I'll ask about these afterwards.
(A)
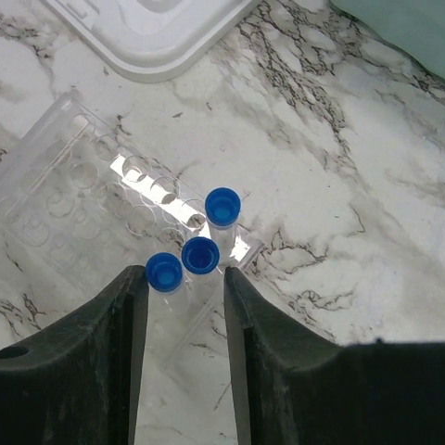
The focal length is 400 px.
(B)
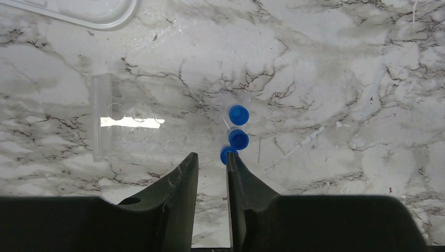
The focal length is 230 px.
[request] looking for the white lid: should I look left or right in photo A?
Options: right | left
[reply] left
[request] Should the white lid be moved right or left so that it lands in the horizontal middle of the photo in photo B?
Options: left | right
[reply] right
